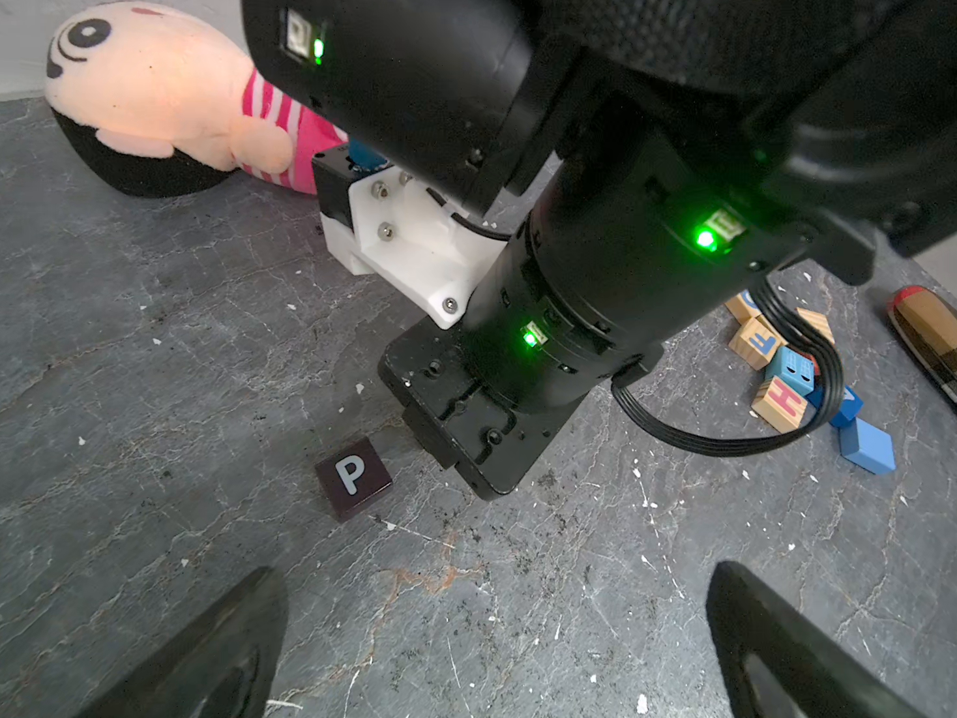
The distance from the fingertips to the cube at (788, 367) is 338 mm.
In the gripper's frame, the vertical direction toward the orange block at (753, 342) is down.
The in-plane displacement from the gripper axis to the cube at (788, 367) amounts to 227 mm to the right and 80 mm down.
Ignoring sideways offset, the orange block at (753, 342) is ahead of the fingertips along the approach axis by 255 mm.
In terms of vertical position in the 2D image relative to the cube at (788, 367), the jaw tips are further down.
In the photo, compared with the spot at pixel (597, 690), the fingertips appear higher.
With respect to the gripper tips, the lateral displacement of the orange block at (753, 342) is 206 mm to the right.
